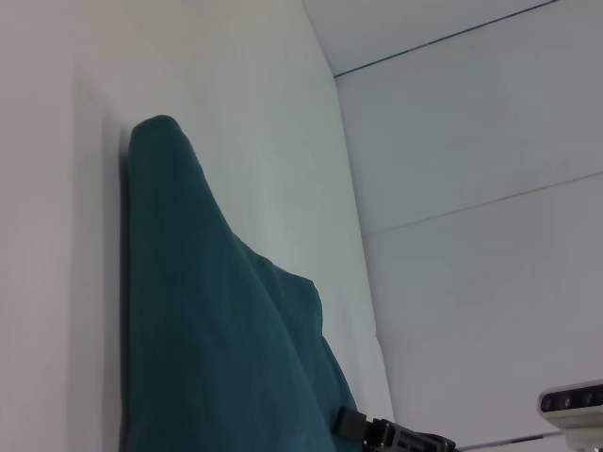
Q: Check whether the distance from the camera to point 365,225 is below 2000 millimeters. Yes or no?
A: Yes.
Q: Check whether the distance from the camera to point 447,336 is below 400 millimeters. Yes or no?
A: No.
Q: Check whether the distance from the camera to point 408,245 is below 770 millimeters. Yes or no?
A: No.
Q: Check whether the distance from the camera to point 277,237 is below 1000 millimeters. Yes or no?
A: Yes.
